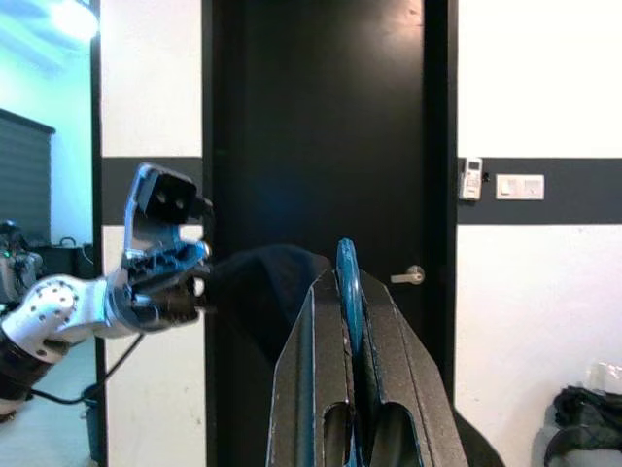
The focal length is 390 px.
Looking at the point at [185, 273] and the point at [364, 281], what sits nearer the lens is the point at [364, 281].
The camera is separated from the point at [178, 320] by 31 centimeters.
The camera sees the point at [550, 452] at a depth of 109 centimeters.
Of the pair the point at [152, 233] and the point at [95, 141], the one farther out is the point at [95, 141].
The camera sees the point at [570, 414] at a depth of 112 centimeters.
